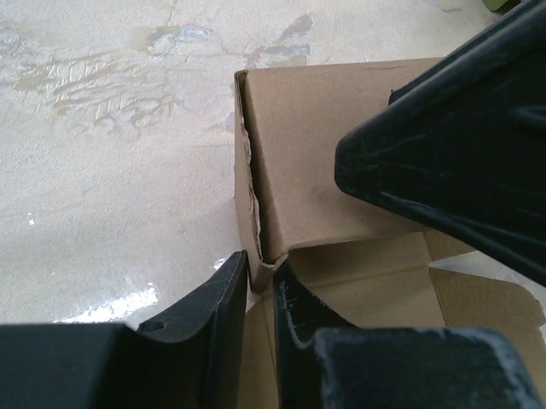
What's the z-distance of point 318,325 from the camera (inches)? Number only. 3.0
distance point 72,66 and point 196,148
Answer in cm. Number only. 9.7
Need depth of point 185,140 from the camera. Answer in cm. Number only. 20.1
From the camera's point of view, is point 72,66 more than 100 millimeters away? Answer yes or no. Yes
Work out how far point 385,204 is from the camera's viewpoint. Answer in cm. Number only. 7.0
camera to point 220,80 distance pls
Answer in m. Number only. 0.218
